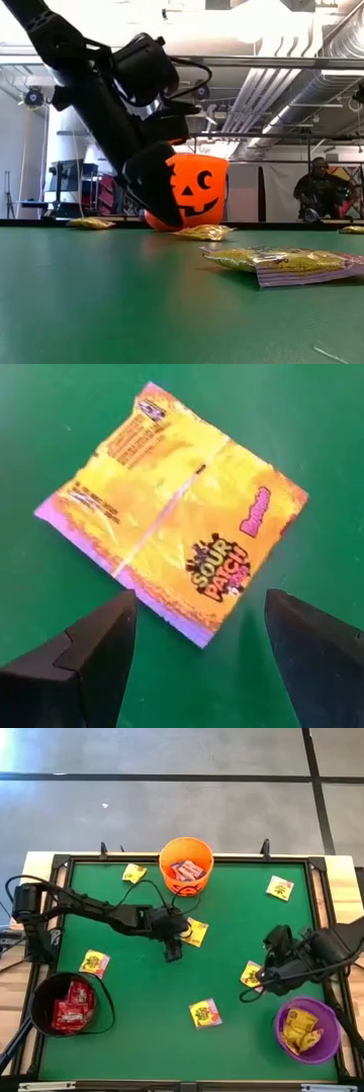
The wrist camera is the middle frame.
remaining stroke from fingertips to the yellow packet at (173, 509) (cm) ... 3.0
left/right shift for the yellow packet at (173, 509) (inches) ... left 0.4
